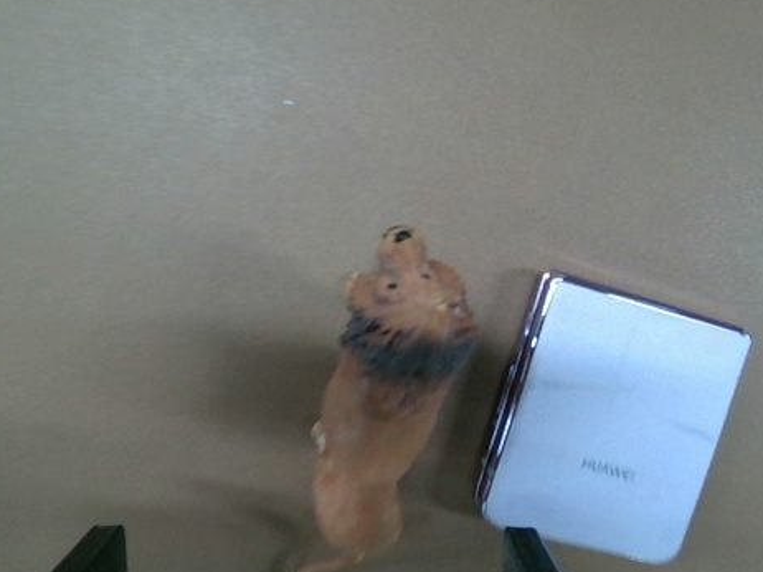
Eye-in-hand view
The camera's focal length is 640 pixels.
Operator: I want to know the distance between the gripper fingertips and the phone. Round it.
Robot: 11 cm
